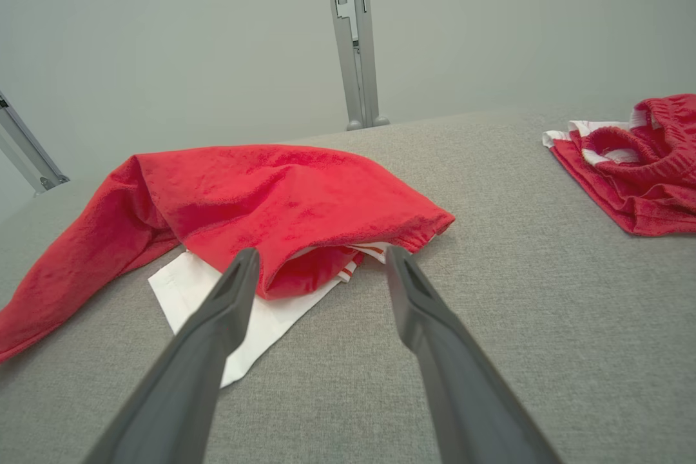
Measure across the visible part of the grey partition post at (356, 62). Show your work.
Real size ≈ 7.9 cm
Edges: (340, 65), (374, 60)
Size in the image = sqrt((374 - 340)^2 + (65 - 60)^2) = 34 px
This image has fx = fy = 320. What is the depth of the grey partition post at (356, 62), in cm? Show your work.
Depth = focal length * real size / size in the image = 320 * 7.9 / 34 = 74.4 cm
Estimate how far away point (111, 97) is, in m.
0.859
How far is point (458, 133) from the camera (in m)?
0.382
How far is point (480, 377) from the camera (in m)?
0.065
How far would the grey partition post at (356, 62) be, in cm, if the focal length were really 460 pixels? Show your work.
Depth = focal length * real size / size in the image = 460 * 7.9 / 34 = 106.9 cm
